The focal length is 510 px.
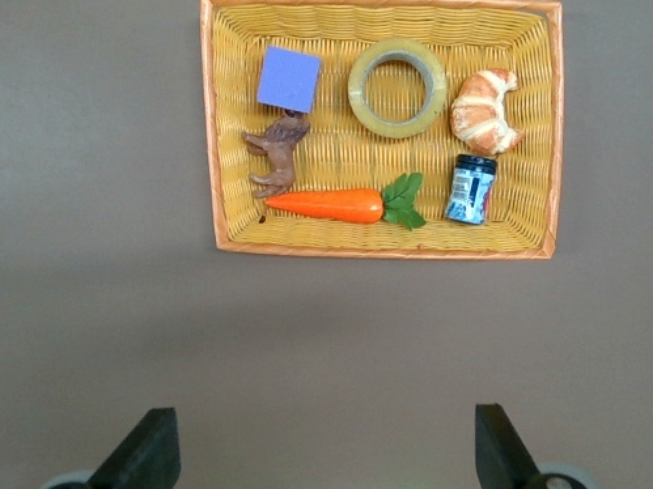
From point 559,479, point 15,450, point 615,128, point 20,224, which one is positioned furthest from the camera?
point 15,450

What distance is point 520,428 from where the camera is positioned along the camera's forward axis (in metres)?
0.66

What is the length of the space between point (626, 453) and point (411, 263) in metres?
0.39

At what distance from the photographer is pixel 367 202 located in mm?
602

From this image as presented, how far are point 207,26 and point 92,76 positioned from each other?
179 mm

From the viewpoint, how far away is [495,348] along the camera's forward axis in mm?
646

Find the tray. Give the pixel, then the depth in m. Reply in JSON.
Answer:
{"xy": [380, 243], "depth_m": 0.594}

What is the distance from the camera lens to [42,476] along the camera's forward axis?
0.71 m

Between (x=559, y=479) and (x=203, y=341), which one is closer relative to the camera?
(x=559, y=479)

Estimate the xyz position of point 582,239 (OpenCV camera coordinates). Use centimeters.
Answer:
(32.5, -0.6, 61.8)

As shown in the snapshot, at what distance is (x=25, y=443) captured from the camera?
0.71 meters

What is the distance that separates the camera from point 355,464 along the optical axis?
67.7 centimetres

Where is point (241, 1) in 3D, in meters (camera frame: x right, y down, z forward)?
(-0.091, -0.261, 0.542)

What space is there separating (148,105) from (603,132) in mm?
561

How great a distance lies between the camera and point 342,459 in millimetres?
678

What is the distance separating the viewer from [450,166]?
2.023 ft

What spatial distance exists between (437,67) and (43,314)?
0.58 metres

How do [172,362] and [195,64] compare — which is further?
[172,362]
